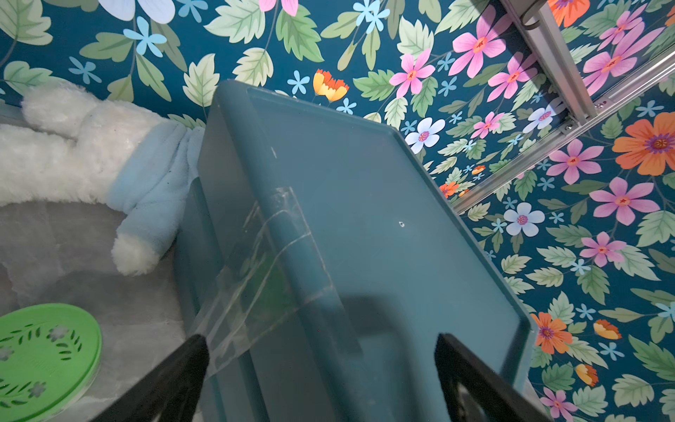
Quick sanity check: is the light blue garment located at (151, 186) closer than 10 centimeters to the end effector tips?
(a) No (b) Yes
(a) No

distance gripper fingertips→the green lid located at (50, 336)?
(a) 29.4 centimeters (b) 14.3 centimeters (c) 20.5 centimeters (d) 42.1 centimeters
(c) 20.5 centimeters

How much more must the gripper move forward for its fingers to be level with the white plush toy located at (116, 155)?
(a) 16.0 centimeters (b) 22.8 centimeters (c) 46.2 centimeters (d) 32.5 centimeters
(a) 16.0 centimeters

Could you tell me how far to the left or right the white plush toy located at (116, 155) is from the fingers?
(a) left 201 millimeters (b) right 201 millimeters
(a) left 201 millimeters

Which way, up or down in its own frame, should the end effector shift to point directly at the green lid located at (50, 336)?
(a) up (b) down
(b) down

